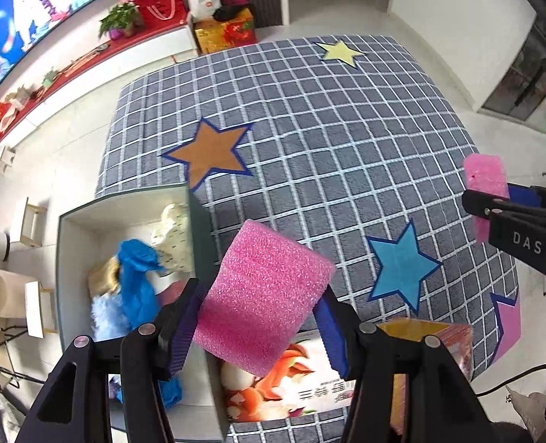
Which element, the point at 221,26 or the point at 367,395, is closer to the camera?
the point at 367,395

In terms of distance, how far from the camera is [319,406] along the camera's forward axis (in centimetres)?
18.8

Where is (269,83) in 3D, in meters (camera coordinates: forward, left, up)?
(0.395, 0.002, 0.266)

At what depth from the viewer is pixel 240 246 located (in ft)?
0.322

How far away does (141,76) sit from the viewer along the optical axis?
1.406 ft

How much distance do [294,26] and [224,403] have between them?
205.0 cm

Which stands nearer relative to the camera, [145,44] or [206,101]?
[206,101]

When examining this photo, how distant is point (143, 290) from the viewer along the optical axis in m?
0.229

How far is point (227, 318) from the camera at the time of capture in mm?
95

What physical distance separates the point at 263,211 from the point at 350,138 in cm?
18.9

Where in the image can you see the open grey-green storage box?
(201, 223)

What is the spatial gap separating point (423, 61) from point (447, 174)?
1670 mm

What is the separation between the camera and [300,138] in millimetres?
353

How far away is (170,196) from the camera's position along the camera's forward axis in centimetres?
25.7

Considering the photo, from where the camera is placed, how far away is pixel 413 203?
315 millimetres

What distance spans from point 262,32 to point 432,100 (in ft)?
4.965

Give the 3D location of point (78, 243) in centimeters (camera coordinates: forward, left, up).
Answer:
(25.5, 28.3, -3.2)

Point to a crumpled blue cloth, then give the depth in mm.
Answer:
(138, 280), 231 mm
